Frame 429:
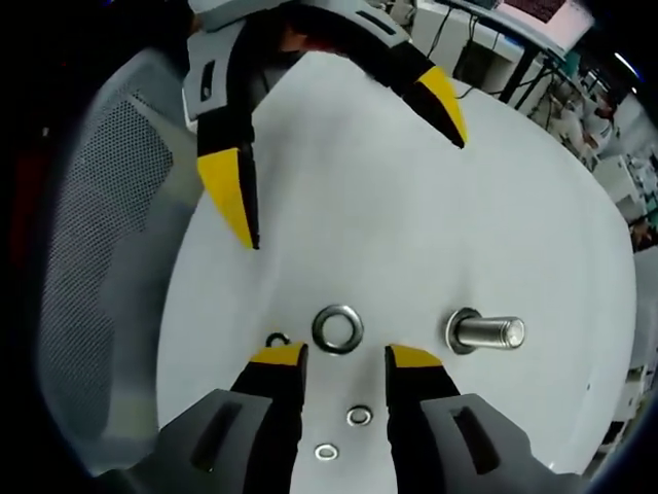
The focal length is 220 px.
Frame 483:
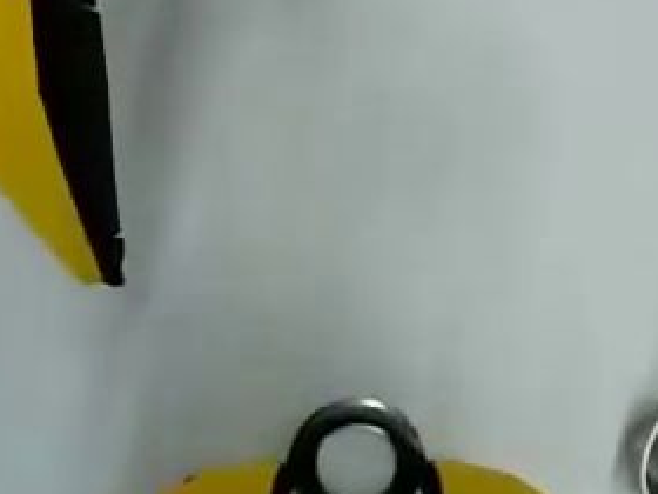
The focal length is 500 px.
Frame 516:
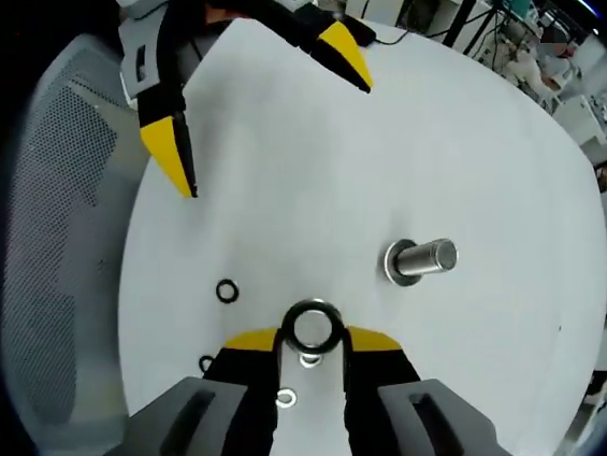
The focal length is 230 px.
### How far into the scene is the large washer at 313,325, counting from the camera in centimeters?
Approximately 15.8 cm.

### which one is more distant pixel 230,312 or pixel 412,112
Pixel 412,112.

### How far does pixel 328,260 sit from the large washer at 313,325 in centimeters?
Approximately 5.0 cm.

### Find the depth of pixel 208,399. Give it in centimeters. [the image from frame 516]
Approximately 4.9 cm.

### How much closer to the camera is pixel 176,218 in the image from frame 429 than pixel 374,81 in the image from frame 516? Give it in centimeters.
3.6 cm.

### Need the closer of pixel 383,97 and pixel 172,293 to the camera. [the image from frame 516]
Pixel 172,293.

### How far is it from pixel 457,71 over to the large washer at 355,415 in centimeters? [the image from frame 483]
Approximately 10.5 cm.

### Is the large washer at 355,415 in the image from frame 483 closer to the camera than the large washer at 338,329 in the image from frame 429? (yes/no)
Yes.

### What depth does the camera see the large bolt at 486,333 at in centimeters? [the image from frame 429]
Approximately 9.6 cm.

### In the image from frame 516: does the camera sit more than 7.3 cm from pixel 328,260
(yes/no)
Yes.

